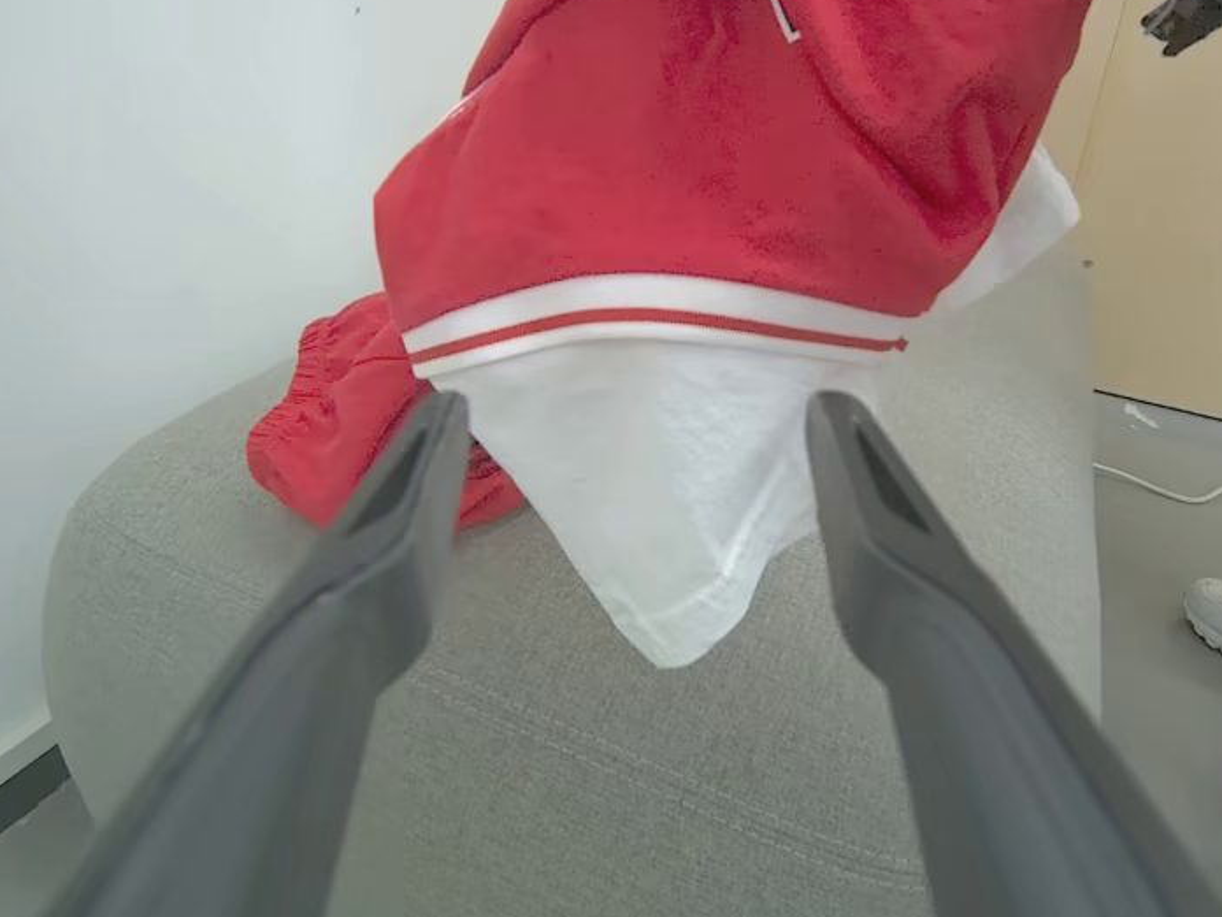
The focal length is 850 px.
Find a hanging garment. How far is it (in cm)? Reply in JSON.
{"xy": [736, 72], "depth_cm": 21.5}
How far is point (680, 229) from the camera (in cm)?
22.4
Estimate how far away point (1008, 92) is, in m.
0.210
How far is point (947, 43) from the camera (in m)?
0.203
